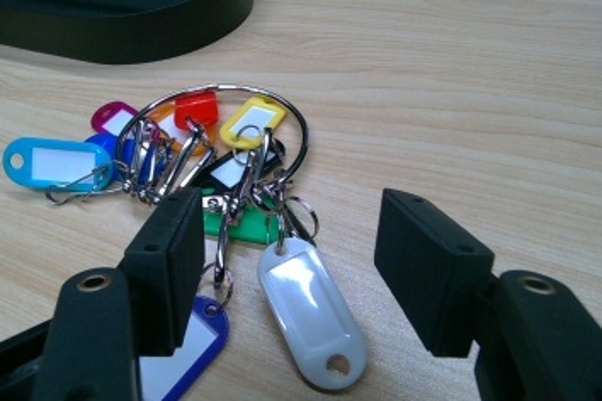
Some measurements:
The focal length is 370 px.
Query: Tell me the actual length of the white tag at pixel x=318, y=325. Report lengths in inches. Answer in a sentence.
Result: The overall length of the white tag at pixel x=318, y=325 works out to 1.7 inches.
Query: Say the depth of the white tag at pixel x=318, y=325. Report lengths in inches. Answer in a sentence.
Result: The white tag at pixel x=318, y=325 lies at roughly 4.5 inches from the camera.
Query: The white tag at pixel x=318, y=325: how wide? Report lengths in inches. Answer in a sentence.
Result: The span of the white tag at pixel x=318, y=325 from edge to edge is 0.8 inches.
